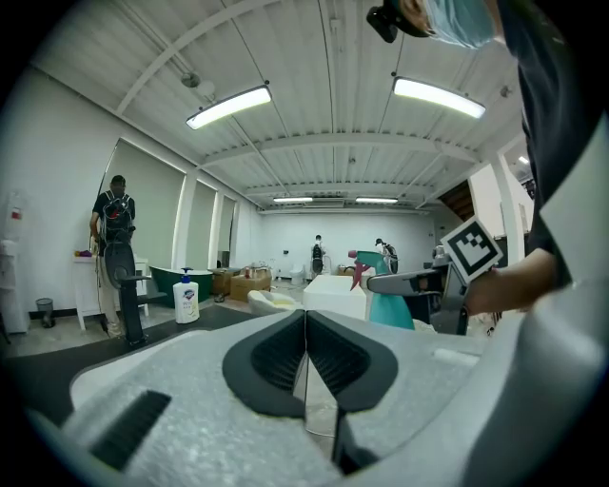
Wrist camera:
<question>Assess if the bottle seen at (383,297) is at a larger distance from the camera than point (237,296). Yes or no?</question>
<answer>No.</answer>
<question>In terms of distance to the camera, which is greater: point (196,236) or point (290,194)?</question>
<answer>Farther: point (290,194)</answer>
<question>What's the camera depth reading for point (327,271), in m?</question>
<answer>I'd say 4.31 m.</answer>
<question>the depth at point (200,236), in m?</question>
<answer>It's 2.93 m away.</answer>
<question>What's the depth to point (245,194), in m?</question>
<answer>4.16 m from the camera.</answer>
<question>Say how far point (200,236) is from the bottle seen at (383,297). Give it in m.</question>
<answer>About 3.75 m apart.</answer>
